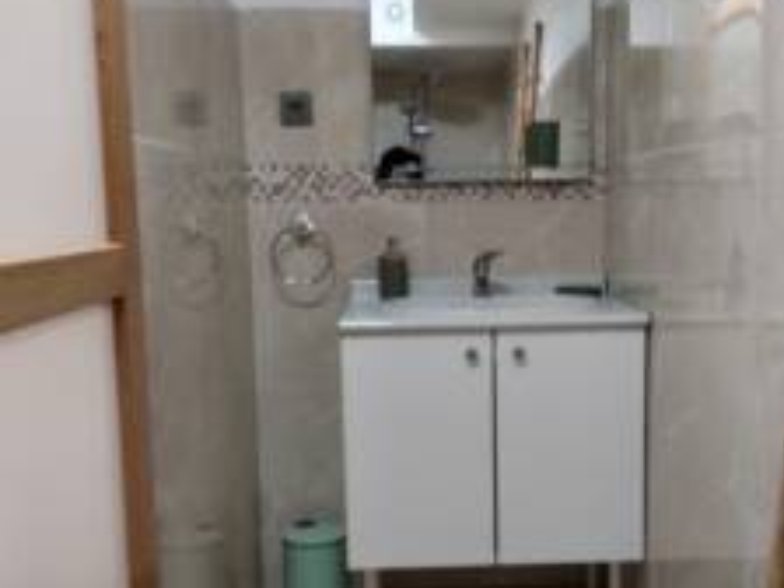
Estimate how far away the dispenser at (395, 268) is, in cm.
237.5
